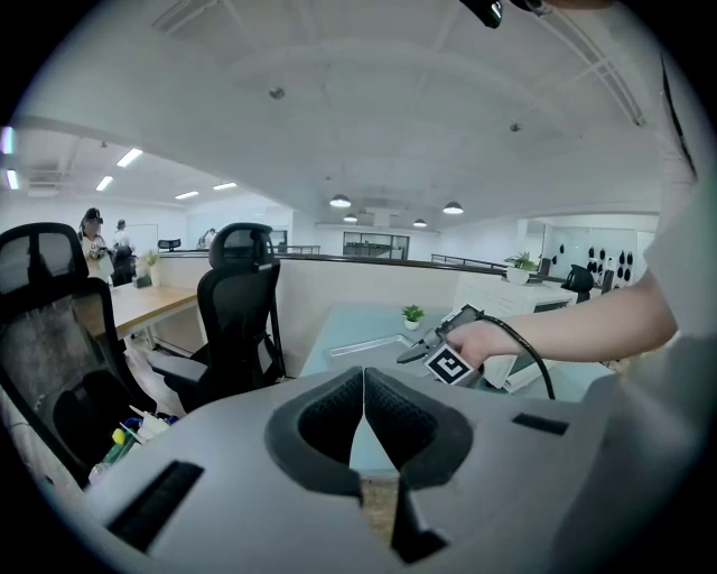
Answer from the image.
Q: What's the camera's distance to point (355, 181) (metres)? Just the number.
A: 4.86
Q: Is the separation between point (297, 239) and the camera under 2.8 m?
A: No
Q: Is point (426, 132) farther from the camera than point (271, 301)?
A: Yes
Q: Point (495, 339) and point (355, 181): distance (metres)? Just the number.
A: 5.75
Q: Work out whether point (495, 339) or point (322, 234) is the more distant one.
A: point (322, 234)
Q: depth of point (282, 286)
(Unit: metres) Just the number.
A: 0.98
